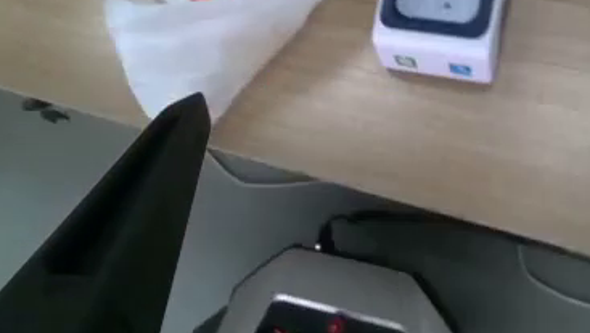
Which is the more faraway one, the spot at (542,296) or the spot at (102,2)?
spot at (542,296)
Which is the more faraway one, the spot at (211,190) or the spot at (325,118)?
spot at (211,190)
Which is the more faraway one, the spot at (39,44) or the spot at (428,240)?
spot at (428,240)
